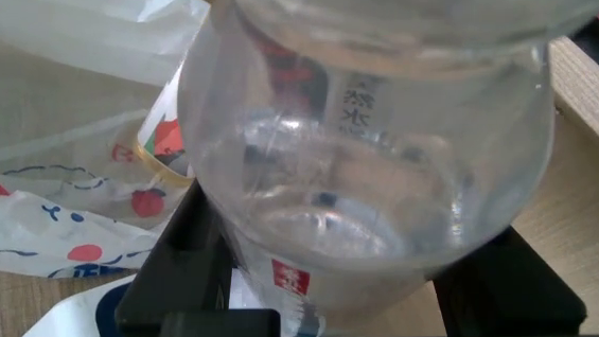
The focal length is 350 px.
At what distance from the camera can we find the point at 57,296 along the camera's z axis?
19.0 cm

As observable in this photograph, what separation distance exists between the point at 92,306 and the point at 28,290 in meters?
0.073

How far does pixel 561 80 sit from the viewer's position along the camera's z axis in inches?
7.83

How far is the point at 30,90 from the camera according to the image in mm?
239

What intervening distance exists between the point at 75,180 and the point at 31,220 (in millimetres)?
82

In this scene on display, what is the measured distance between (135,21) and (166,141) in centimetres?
11.3

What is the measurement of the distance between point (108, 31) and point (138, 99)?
5.7cm

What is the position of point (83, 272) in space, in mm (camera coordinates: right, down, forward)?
(-122, 59, 191)

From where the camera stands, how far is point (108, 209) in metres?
0.226

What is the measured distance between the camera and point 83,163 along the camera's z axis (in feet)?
0.774

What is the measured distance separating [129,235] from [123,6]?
0.647 feet

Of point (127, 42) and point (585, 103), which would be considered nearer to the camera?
point (585, 103)

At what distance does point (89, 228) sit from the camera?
0.164 meters

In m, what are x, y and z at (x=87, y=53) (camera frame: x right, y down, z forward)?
(-0.169, -0.092, 0.267)

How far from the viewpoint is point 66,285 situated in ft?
0.633

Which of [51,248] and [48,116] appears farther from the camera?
[48,116]

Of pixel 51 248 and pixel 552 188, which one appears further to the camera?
pixel 552 188

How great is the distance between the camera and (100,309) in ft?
0.489

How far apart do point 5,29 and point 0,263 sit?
6.76 inches

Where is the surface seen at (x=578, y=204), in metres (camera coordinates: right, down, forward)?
(0.184, 0.023, 0.230)

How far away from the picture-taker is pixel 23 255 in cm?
15.9
